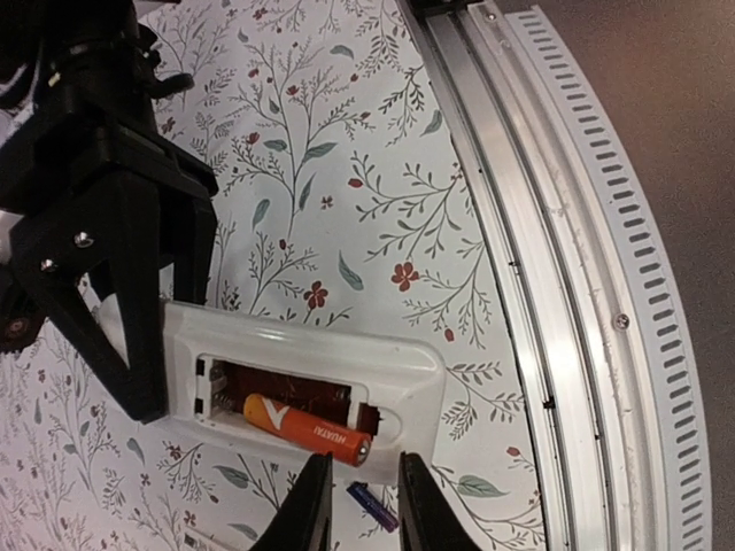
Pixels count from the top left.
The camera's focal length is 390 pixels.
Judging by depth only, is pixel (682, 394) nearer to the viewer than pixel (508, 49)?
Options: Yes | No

Yes

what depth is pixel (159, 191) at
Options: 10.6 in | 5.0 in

5.0 in

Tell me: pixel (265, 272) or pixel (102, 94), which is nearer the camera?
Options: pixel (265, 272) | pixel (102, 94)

pixel (102, 94)

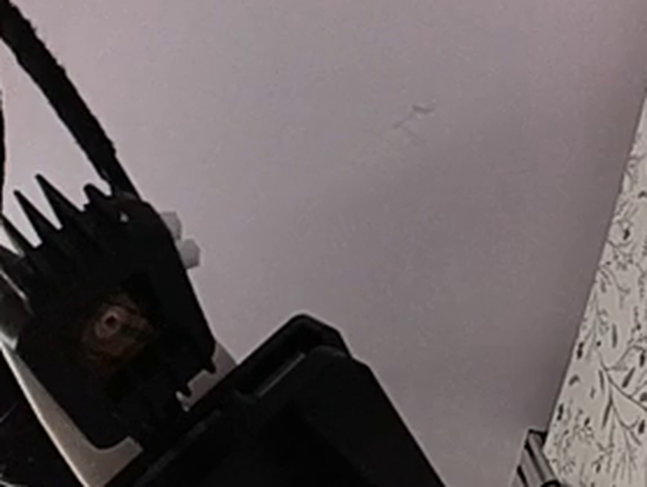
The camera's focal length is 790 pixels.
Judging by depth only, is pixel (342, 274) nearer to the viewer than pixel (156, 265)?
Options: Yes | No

No

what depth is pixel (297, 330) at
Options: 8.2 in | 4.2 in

8.2 in

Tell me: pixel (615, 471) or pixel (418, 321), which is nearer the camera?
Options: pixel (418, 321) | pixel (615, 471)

pixel (615, 471)

